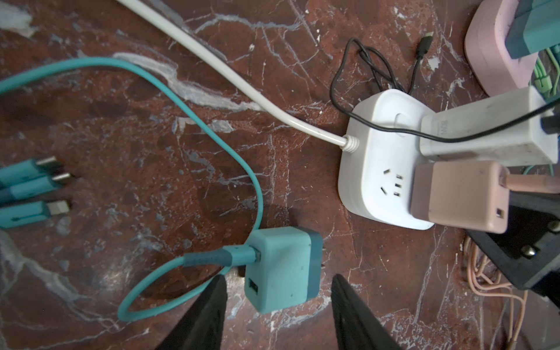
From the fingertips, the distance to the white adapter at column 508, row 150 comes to 15.7 cm.
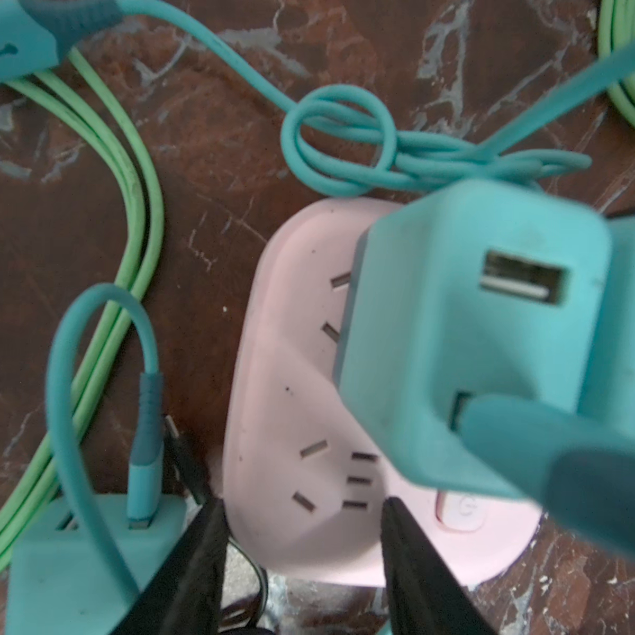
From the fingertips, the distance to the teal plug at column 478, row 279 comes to 7.7 cm.
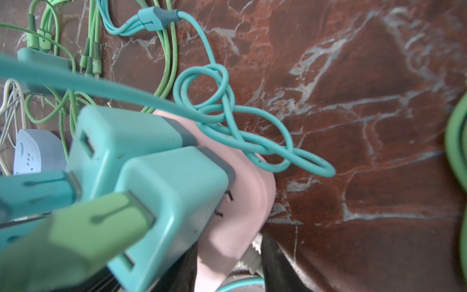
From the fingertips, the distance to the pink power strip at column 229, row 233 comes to 1.3 cm.
